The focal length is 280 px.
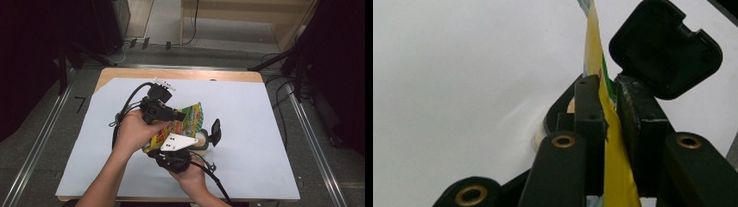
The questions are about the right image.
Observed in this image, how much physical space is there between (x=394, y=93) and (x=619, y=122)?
0.824 feet

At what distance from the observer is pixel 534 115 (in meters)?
0.300

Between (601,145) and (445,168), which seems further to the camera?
(445,168)

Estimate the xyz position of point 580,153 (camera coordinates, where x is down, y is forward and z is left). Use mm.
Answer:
(13, 70, -6)

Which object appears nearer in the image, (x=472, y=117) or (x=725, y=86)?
(x=472, y=117)

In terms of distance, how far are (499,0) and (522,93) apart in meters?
0.122

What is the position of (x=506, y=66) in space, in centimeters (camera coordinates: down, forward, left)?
(-4.1, 31.1, 5.3)

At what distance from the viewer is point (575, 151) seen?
0.071 meters

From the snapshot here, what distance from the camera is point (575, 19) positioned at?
354 millimetres

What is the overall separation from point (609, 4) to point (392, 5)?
25.9 cm

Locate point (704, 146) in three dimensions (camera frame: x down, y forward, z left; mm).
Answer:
(11, 69, -39)

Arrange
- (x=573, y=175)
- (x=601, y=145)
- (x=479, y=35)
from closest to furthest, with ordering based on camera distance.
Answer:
(x=573, y=175)
(x=601, y=145)
(x=479, y=35)

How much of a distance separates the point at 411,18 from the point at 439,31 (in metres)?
0.031

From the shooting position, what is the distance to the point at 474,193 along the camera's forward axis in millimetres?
64

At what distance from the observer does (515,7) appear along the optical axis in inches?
13.34

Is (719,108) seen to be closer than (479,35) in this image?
No

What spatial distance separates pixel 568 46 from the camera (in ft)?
1.109

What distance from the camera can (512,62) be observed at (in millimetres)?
314

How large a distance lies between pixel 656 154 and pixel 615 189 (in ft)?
0.053

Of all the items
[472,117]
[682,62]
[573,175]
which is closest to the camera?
[573,175]

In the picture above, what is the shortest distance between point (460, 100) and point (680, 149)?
25.4 centimetres

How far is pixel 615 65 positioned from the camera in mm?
345

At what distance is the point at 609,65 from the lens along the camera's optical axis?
1.126 feet
